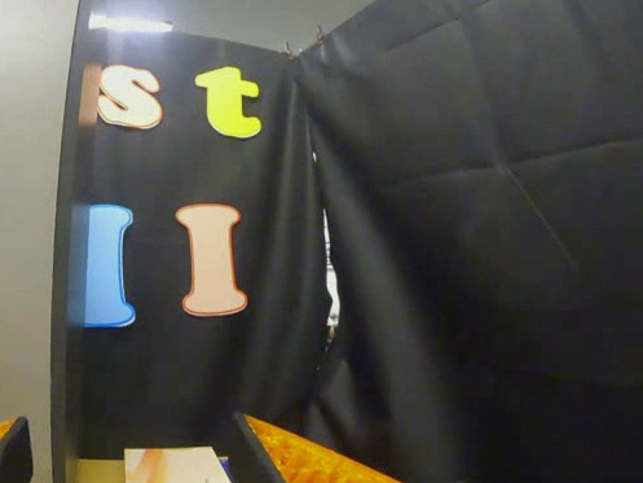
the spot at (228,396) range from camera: 36.5 inches
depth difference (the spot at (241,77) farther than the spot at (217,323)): 8.1 inches
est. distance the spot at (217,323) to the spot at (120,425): 13.9 inches
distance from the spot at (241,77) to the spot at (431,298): 33.8 inches
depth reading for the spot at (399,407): 33.3 inches
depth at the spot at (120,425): 29.7 inches
